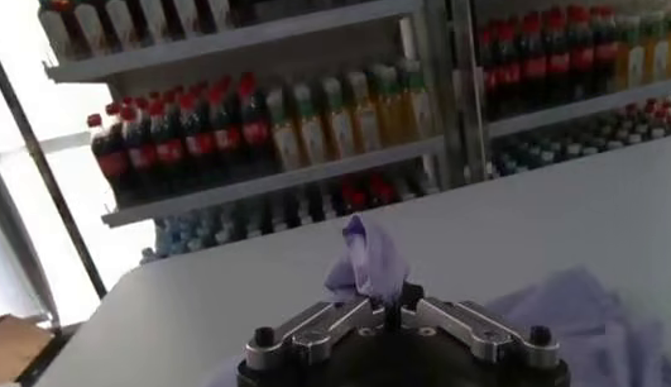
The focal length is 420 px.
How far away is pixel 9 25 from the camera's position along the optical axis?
4.538 feet

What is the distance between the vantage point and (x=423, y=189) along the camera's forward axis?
1.18m

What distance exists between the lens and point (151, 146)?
1046 millimetres

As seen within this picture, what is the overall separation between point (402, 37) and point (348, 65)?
23.3 cm

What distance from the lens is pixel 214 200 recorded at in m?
1.08

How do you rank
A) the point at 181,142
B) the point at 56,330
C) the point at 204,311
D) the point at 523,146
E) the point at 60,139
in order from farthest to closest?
the point at 56,330
the point at 60,139
the point at 523,146
the point at 181,142
the point at 204,311

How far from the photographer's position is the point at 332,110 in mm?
1061

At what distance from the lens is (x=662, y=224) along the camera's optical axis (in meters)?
0.39

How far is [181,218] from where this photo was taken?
1.33m

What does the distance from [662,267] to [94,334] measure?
541mm

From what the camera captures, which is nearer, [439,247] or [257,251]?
[439,247]

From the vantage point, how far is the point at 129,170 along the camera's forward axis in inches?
42.02

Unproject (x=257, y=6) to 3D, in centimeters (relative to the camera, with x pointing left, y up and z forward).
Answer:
(18.6, 44.5, 100.3)

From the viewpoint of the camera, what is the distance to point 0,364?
1572 millimetres

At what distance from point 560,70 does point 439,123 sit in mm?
365

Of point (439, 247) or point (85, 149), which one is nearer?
point (439, 247)

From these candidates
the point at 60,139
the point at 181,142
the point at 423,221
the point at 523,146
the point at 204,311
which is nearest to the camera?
the point at 204,311

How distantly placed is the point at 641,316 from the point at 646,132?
1.16m

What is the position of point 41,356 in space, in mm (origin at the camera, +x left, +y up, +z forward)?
(1147, -633, 1699)

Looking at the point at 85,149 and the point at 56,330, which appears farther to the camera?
the point at 56,330

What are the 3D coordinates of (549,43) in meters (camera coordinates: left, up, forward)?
(-0.568, 0.398, 1.064)

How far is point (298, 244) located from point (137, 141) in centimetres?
70.2

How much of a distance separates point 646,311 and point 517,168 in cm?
91.7
